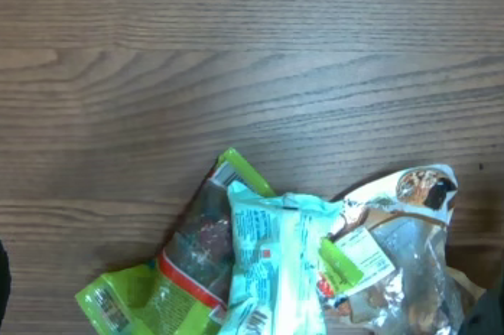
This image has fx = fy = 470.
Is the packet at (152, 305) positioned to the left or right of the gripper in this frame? Left for the packet at (152, 305).
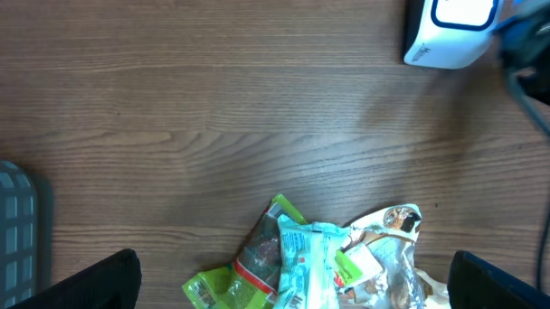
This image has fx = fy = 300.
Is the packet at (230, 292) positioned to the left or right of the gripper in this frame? Left for the packet at (230, 292).
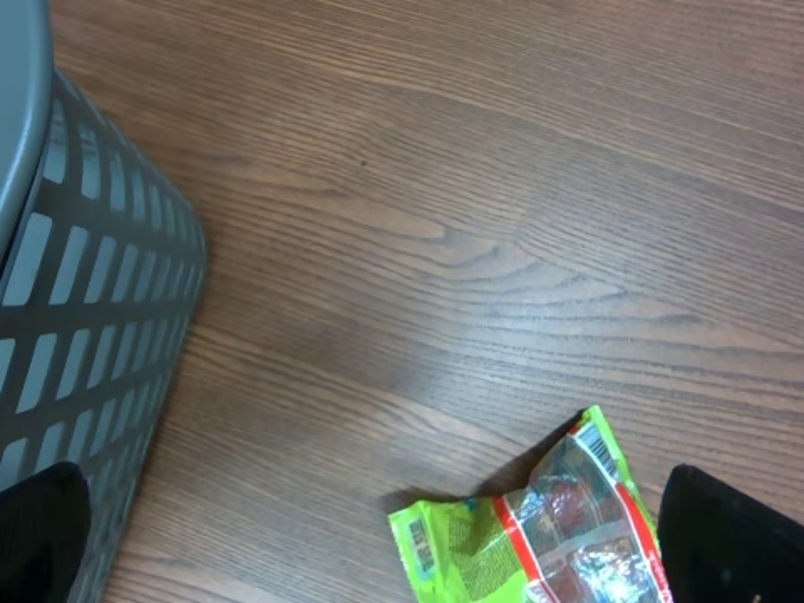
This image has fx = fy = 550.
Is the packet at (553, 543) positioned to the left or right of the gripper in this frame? Right for the packet at (553, 543).
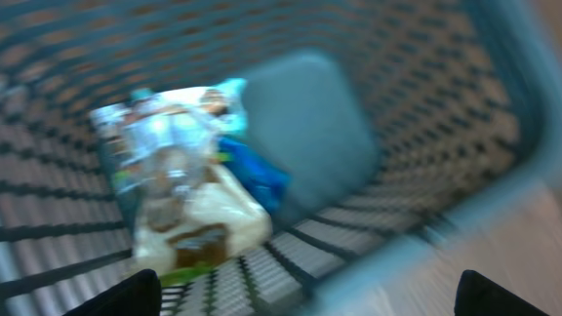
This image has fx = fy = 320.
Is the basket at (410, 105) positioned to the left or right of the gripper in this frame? Right for the basket at (410, 105).
